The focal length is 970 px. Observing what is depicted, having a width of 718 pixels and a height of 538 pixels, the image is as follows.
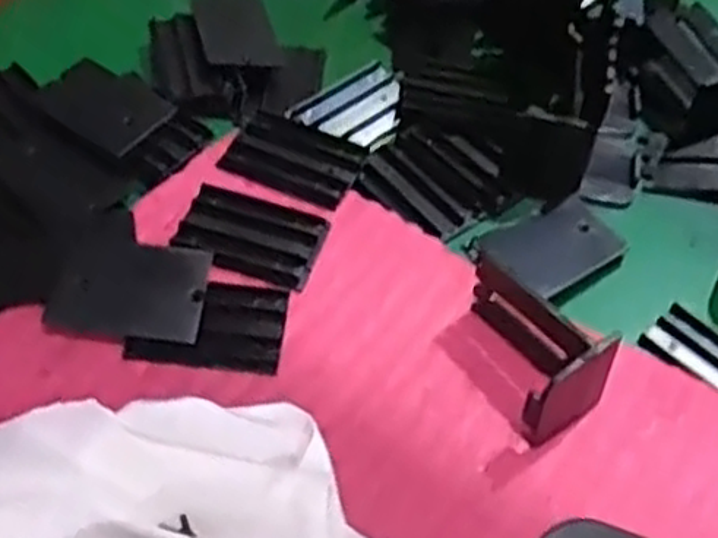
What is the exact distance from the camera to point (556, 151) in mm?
398

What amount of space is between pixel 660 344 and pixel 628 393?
33 millimetres

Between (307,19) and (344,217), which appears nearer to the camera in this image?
(344,217)

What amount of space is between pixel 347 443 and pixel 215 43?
195mm

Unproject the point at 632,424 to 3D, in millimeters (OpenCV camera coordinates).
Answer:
(93, 53, 334)

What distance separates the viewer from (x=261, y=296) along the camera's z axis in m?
0.354

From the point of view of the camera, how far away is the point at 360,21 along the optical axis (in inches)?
18.48

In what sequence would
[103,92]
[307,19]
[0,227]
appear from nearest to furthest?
[0,227] → [103,92] → [307,19]

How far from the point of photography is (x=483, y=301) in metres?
0.353

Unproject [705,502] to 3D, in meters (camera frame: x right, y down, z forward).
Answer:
(0.112, 0.076, 0.317)

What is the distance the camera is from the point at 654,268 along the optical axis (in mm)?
386

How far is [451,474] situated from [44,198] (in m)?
0.191

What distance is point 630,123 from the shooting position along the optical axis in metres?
0.432

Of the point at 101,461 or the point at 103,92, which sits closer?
the point at 101,461

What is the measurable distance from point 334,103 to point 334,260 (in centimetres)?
8.8

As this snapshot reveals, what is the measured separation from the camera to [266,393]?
334 mm

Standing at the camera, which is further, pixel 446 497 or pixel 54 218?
pixel 54 218

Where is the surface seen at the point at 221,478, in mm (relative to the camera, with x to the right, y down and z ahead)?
(-43, 66, 305)

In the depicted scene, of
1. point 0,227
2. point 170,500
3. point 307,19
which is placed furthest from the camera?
point 307,19

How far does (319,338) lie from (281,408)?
0.111ft

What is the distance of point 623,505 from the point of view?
317 millimetres

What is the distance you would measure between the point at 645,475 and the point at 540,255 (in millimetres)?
95

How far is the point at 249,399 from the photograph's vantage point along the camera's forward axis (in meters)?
0.332
